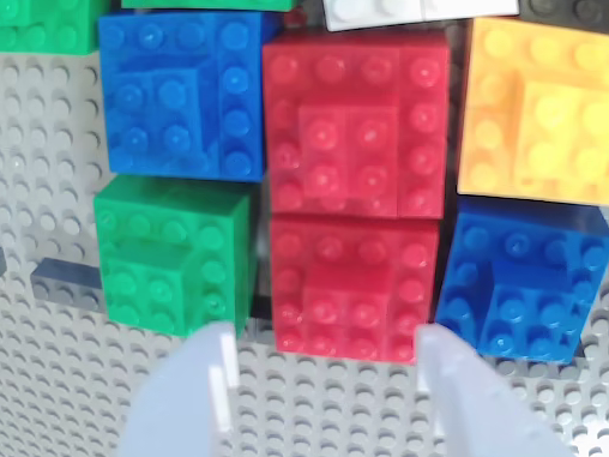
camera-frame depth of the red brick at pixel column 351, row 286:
4.8 inches.
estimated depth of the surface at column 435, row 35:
4.5 inches.
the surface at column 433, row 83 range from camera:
4.2 inches.
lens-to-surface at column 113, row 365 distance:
7.4 inches.
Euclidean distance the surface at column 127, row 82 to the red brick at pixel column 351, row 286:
2.2 inches.
